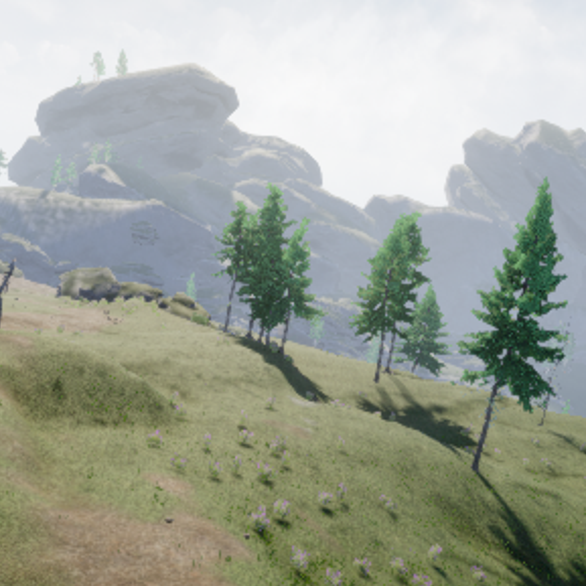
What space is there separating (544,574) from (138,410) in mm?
18506

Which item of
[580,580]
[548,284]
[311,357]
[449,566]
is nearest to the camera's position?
[449,566]

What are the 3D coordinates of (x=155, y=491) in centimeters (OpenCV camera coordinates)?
(-472, 653, 2220)

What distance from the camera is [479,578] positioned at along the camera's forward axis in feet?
87.4

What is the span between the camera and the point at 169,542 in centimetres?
1891

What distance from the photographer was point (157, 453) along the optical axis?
26255 mm

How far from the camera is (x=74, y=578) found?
645 inches

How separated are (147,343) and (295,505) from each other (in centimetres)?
2036

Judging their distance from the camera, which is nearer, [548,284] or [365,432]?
[548,284]

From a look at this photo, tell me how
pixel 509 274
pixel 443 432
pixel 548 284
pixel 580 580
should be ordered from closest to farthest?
pixel 580 580 → pixel 548 284 → pixel 509 274 → pixel 443 432

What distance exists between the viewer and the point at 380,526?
1068 inches

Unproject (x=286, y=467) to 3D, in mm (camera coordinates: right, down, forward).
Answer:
(-438, 7400, 29304)

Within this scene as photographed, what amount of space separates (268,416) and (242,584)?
16825mm

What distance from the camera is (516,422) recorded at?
166 ft

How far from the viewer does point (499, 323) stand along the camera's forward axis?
34961mm

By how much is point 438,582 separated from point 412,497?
646 cm

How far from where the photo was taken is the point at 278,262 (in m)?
51.8

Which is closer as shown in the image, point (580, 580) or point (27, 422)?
point (27, 422)

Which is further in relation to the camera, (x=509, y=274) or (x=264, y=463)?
(x=509, y=274)

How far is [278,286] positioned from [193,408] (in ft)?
64.5

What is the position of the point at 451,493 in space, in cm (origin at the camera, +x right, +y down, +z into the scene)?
(724, 926, 3293)

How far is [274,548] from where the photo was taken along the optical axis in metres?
21.9

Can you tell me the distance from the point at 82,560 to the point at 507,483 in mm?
25282
